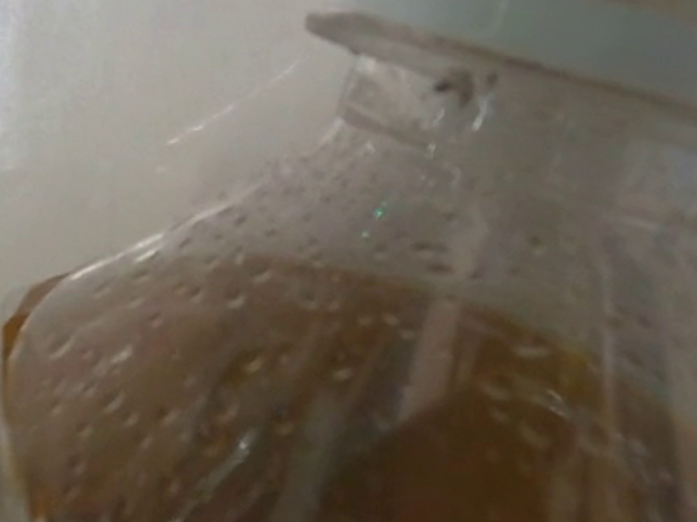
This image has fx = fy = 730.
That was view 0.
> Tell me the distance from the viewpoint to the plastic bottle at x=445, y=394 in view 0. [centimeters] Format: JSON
{"answer_cm": 6.1}
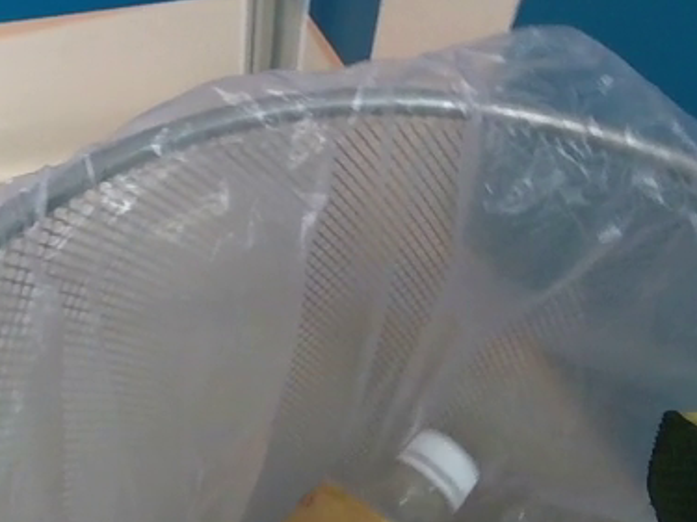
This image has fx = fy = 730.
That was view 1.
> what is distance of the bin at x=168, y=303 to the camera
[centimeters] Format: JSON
{"answer_cm": 19.4}
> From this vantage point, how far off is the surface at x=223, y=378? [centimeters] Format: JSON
{"answer_cm": 22.7}
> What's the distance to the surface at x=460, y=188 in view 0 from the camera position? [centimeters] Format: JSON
{"answer_cm": 7.1}
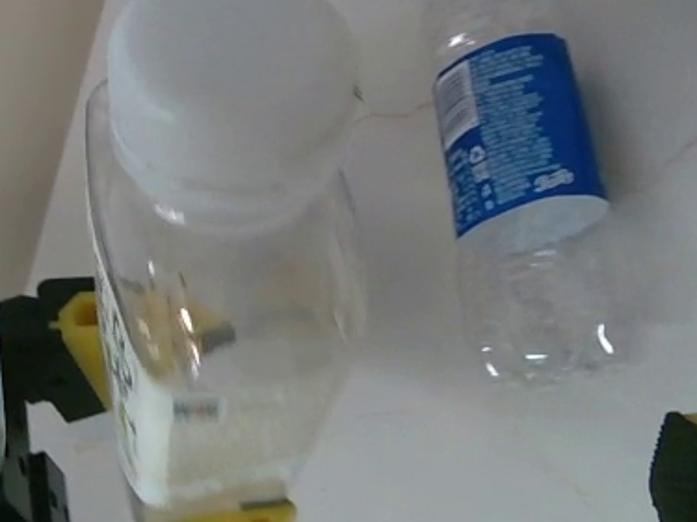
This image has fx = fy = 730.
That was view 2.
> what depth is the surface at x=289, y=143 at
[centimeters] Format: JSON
{"answer_cm": 11.1}
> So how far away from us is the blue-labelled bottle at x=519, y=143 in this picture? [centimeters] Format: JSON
{"answer_cm": 29.0}
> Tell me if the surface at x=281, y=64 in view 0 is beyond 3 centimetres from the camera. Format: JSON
{"answer": true}
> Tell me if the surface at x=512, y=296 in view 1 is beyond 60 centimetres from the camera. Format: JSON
{"answer": false}
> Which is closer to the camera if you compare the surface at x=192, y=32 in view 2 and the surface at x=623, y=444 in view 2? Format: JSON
{"answer": "surface at x=192, y=32 in view 2"}
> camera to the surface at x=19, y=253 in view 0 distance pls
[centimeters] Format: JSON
{"answer_cm": 7.4}
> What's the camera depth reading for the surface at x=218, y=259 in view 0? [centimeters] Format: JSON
{"answer_cm": 6.7}
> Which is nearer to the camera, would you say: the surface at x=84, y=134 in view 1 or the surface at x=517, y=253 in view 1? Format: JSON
{"answer": "surface at x=517, y=253 in view 1"}
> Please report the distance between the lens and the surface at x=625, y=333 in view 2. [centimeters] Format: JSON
{"answer_cm": 28.4}
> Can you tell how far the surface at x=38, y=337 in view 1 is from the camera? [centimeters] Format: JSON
{"answer_cm": 16.1}
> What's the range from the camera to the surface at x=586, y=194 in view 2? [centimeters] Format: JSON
{"answer_cm": 27.8}
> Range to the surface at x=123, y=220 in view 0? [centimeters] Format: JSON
{"answer_cm": 7.3}
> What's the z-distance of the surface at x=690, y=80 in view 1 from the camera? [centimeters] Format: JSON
{"answer_cm": 23.5}
